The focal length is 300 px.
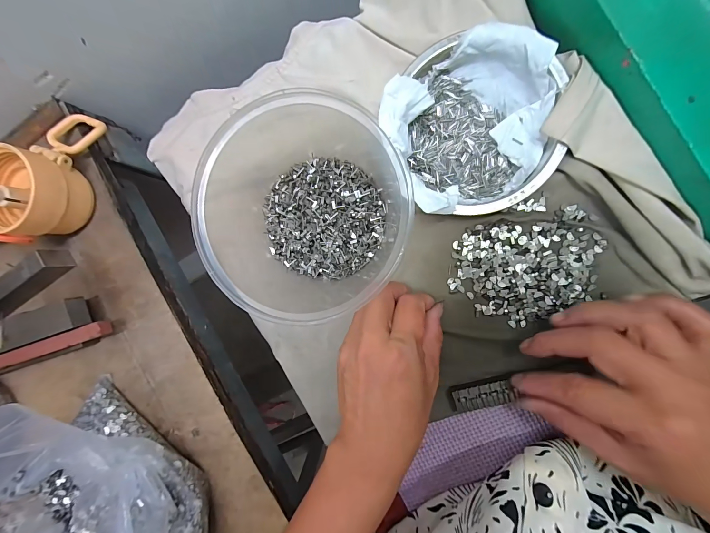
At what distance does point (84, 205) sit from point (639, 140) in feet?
1.343

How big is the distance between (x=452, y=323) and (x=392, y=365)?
82mm

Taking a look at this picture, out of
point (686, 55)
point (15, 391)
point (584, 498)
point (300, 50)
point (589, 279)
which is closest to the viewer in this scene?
point (686, 55)

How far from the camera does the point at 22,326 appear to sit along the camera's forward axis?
0.845 feet

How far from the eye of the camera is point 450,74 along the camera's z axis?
0.760ft

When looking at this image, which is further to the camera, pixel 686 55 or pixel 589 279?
pixel 589 279

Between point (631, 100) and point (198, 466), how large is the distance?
0.413 m

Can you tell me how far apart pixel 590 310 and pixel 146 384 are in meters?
0.341

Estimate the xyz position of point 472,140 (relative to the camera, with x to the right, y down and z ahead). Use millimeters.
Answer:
(91, -97, 233)

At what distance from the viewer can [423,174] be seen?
0.239 m

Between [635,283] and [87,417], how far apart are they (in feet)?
1.436

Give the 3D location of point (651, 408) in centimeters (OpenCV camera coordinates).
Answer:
(14.7, 7.0, 15.0)

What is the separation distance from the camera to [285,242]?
0.250 m

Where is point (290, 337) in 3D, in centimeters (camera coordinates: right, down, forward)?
(-5.7, 6.3, 27.0)

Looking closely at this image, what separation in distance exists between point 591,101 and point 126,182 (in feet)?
1.334

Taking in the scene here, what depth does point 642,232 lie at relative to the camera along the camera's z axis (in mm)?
199

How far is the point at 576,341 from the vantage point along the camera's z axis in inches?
7.08

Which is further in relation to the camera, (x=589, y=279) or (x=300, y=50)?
(x=300, y=50)

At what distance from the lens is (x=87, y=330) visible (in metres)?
0.234

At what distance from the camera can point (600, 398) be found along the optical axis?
16.6 centimetres

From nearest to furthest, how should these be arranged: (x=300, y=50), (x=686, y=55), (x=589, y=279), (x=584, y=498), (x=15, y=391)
(x=686, y=55) → (x=584, y=498) → (x=589, y=279) → (x=300, y=50) → (x=15, y=391)

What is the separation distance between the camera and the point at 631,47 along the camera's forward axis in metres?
0.173

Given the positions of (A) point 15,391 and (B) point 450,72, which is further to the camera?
(A) point 15,391
